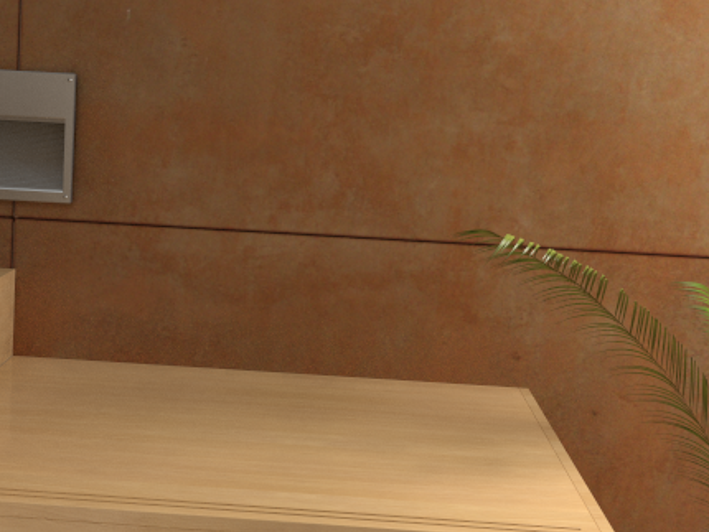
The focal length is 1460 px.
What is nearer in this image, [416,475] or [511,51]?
[416,475]

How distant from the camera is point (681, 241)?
294 centimetres

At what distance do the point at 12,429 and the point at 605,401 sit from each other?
1227 mm

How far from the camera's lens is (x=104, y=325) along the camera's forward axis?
116 inches

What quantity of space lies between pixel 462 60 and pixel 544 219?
0.36 m

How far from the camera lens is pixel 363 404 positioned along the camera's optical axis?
2.73m

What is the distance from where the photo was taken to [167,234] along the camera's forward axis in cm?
293

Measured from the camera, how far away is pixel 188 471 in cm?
219

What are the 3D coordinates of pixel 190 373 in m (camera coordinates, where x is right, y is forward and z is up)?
(-0.33, 2.91, -0.21)

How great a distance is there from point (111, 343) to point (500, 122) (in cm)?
90

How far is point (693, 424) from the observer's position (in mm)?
2695

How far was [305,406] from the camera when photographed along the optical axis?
2681mm

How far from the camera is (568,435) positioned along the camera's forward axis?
299 cm

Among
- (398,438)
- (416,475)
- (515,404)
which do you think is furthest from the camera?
(515,404)

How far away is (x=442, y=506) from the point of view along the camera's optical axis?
82.8 inches

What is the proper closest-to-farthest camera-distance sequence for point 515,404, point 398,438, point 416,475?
point 416,475, point 398,438, point 515,404

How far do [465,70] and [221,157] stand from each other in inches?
20.1

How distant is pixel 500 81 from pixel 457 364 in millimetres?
572

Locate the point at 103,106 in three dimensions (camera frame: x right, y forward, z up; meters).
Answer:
(-0.50, 2.90, 0.32)

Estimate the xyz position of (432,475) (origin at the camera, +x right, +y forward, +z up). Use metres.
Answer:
(0.12, 2.27, -0.32)

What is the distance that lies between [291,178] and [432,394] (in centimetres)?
51

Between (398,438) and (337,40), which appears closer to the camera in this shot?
(398,438)
